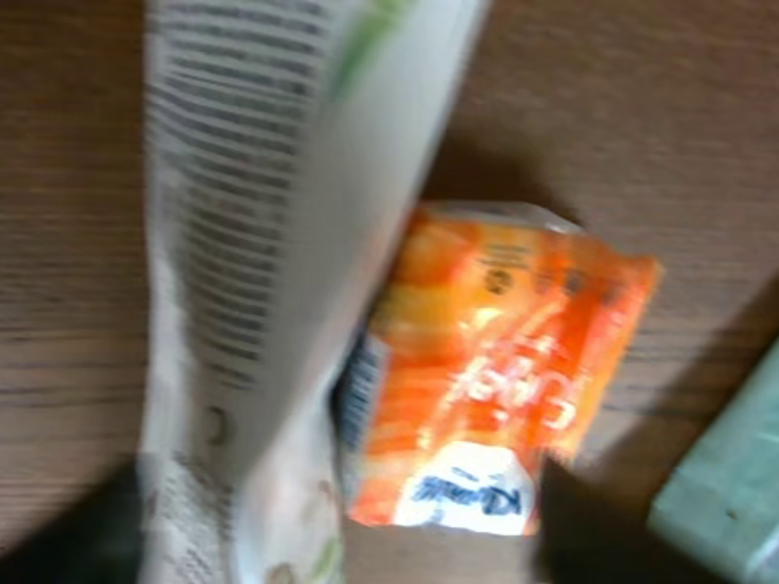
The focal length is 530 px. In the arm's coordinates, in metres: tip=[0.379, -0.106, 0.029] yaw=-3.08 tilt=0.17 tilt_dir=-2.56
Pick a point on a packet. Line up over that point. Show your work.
Packet: at (513, 300)
Going straight down, the gripper lands at: (332, 447)
Error right in the image: about 0.031 m
Error up in the image: about 0.031 m
Image right, in the arm's axes = (cos(yaw), sin(yaw)) = (cos(-3.08), sin(-3.08)) = (-0.998, -0.062)
Image up, in the arm's axes = (-sin(yaw), cos(yaw)) = (0.062, -0.998)
Move = error right * image right + error up * image up = 0.031 * (-0.998, -0.062) + 0.031 * (0.062, -0.998) = (-0.029, -0.033) m
Goal = tip + move = (0.379, -0.106) + (-0.029, -0.033) = (0.350, -0.139) m
Length of the move = sqrt((-0.029)^2 + (-0.033)^2) = 0.044 m
Lined up already (within 0.02 m)? 0.044 >= 0.02, so no
